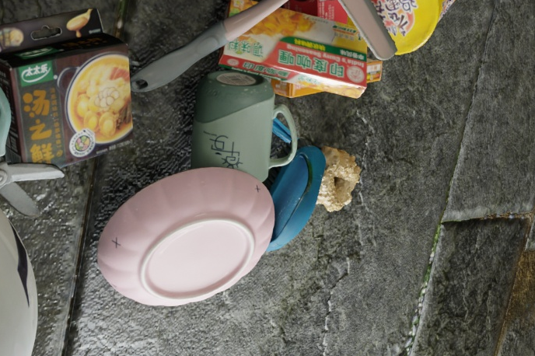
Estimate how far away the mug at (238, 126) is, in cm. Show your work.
Endpoints: (258, 75), (258, 180)
Physical size ≈ 11.1 cm
Size in pixels = 180 - 75 = 105 px
Focal length ≈ 710 px
Distance from the camera = focal length · physical size / size in pixels = 710 · 11.1 / 105 = 75.1 cm
